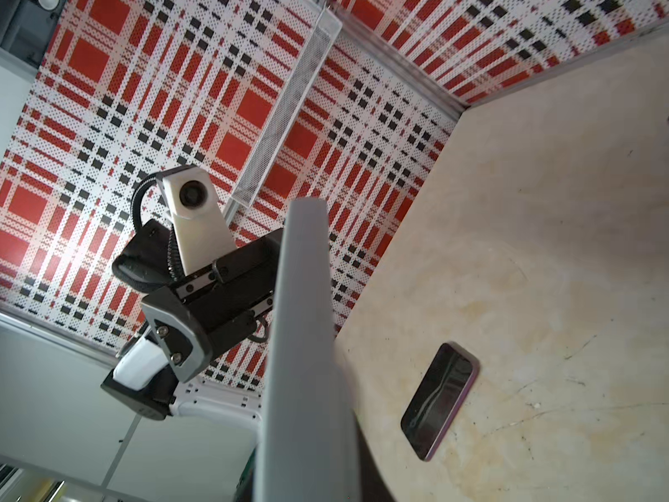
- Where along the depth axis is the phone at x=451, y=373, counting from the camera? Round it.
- 40 cm
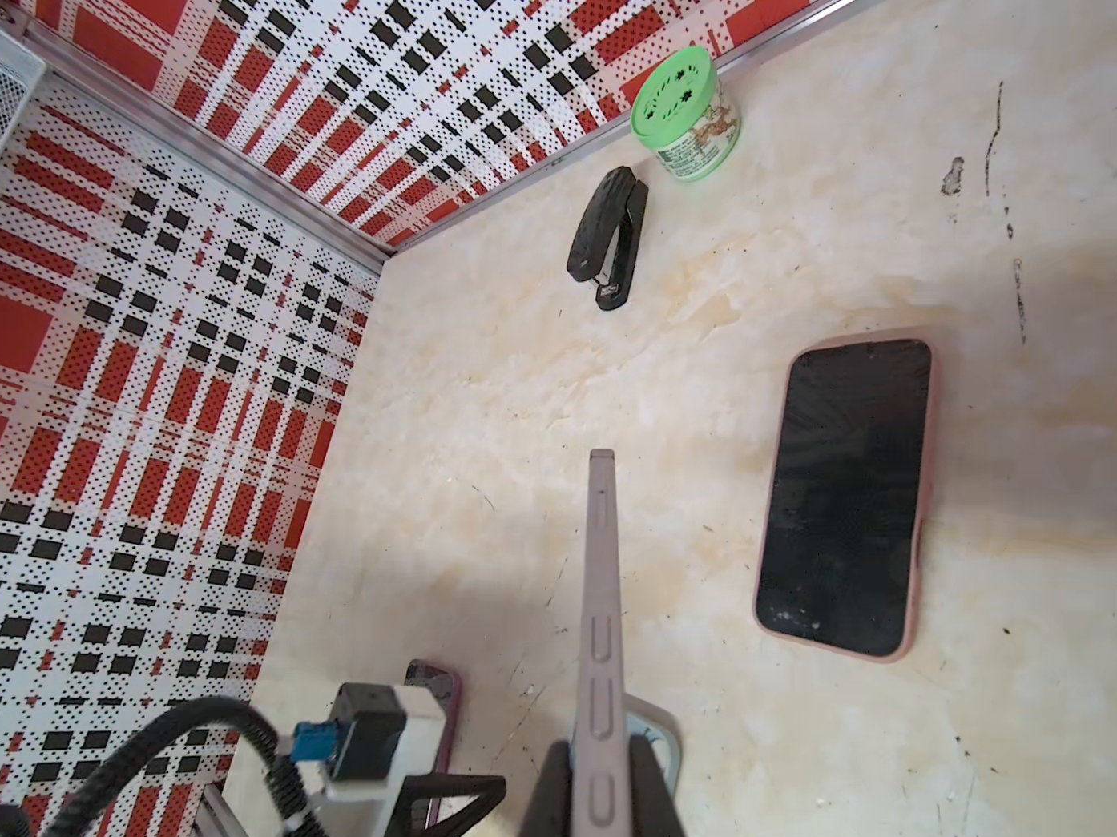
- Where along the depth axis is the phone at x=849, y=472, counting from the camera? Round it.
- 27 cm
